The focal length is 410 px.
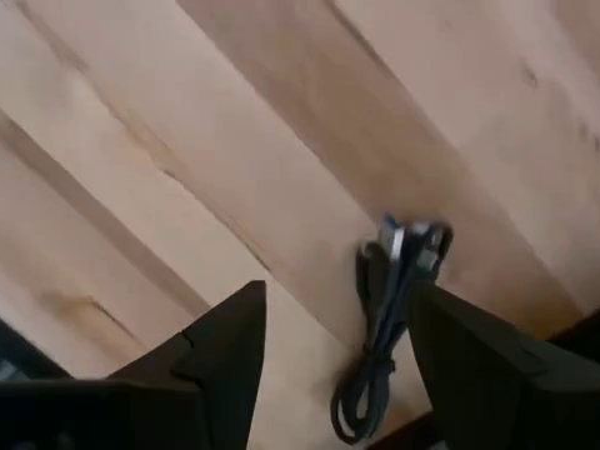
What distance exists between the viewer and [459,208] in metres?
0.176

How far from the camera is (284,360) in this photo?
216mm

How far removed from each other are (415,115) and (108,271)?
0.170m

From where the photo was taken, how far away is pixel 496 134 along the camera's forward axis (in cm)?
16.4

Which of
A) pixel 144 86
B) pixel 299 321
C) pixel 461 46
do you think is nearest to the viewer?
pixel 461 46

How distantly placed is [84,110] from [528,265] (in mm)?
212

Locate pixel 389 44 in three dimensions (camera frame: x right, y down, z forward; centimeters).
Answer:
(3.5, -7.1, 15.9)

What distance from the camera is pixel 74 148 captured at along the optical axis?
0.627ft

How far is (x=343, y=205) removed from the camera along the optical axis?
18.3 cm

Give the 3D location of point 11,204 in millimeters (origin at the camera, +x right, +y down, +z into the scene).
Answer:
(-147, -11, 207)

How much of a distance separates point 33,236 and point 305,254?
0.471ft

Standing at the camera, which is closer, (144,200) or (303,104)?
(303,104)

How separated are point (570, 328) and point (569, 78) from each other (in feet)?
0.367

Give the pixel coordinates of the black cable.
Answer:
(386,318)

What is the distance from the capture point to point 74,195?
0.200 metres

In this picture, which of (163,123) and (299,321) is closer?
(163,123)

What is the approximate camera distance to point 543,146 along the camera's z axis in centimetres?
16.3

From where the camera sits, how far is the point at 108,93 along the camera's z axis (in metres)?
0.180
